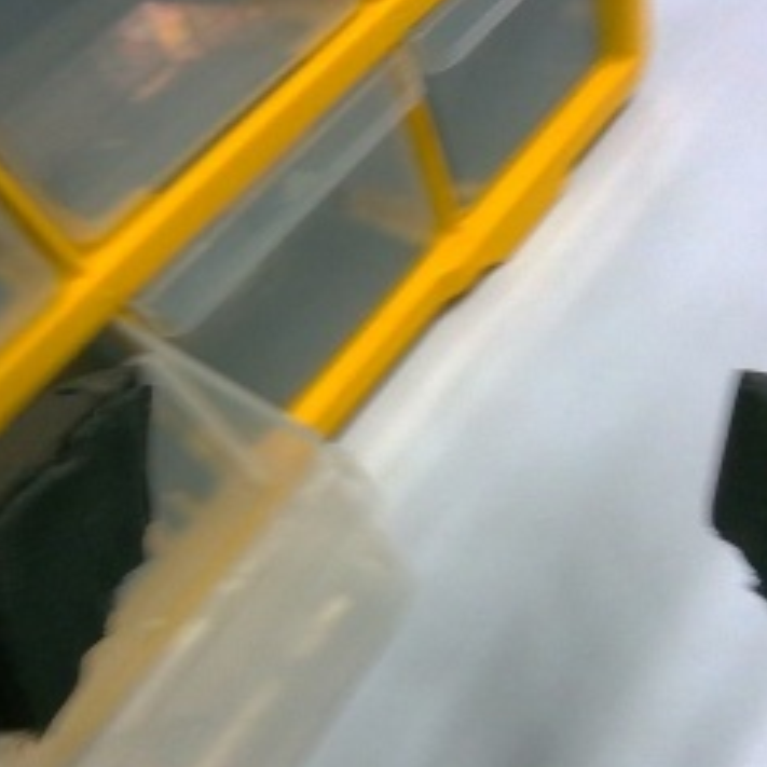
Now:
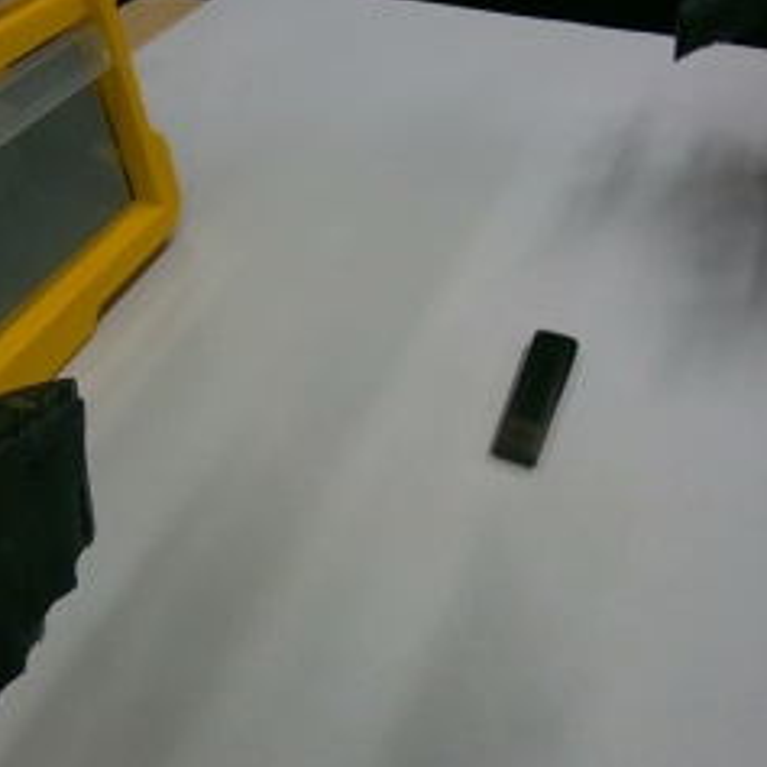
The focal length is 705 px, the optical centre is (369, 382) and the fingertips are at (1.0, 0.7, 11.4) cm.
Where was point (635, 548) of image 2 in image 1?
out of view
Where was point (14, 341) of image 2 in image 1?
[513, 188]
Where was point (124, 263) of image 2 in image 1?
[597, 117]
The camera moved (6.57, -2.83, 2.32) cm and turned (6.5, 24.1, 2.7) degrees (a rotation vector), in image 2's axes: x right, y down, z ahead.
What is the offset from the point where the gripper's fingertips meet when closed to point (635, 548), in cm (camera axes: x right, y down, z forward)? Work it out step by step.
In image 1: out of view, so can't triangulate
Estimated depth ≈ 23.3 cm
Right of the camera = (x - centre x) × depth / focal length = (635 - 369) × 23.3 / 705 = 8.8 cm
Down from the camera = (y - centre y) × depth / focal length = (548 - 382) × 23.3 / 705 = 5.5 cm
From the fingertips = (right, down, depth) - fingertips = (8.8, 5.5, 23.3) - (1.0, 0.7, 11.4) = (7.8, 4.8, 11.9) cm
Is that point where the fingertips would close? no
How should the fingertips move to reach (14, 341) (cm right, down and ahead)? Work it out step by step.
In image 1: (513, 188)
Lens distortion: small
Without the rotation = (513, 188) rotated by (-6.5, -24.1, -2.7) degrees = (205, 273)
Parallax in x = 205 - 14 = 191 px
Pixels from centre = 205 - 369 = -164 px
Depth = (focal length × move right - pixels from centre × move ahead) / parallax = (705 × 6.57 - (-164) × 2.32) / 191 = (4631.85 - (-380.48)) / 191 = 5012.33 / 191 = 26.2 cm
Right of the camera = (x - centre x) × depth / focal length = (14 - 369) × 26.2 / 705 = -13.2 cm
Down from the camera = (y - centre y) × depth / focal length = (341 - 382) × 26.2 / 705 = -1.5 cm
From the fingertips = (right, down, depth) - fingertips = (-13.2, -1.5, 26.2) - (1.0, 0.7, 11.4) = (-14.2, -2.2, 14.8) cm
Is that point where the fingertips would close? no
